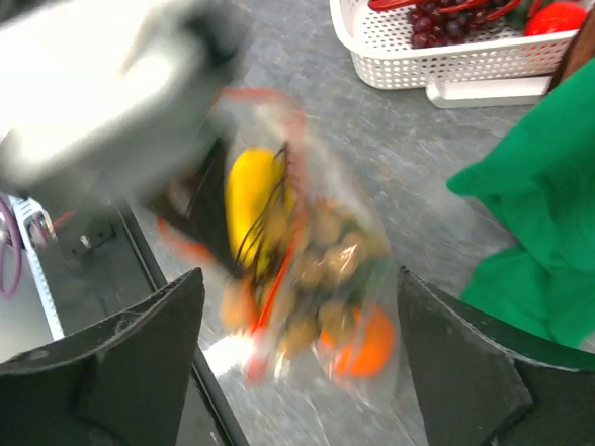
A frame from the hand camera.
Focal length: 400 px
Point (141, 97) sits 90mm from the camera.
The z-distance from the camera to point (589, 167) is 177mm.
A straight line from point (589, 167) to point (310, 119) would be 418mm long.
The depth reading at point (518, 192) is 424mm.
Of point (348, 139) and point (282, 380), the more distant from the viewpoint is point (348, 139).
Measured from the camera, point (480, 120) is 514mm away.
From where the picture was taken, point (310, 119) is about 561mm away.
